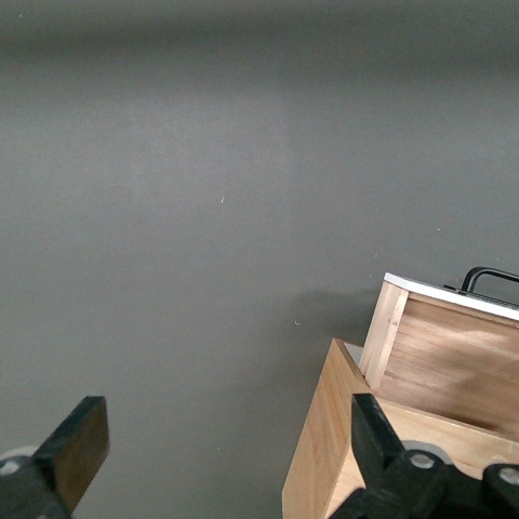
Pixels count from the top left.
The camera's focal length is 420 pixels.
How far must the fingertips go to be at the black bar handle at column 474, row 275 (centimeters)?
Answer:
roughly 37.4 cm
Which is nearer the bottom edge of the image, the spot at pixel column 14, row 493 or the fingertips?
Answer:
the spot at pixel column 14, row 493
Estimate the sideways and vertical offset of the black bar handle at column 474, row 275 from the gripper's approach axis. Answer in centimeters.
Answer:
right 24.1 cm / up 2.6 cm
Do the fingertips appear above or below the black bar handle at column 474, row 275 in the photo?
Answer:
below
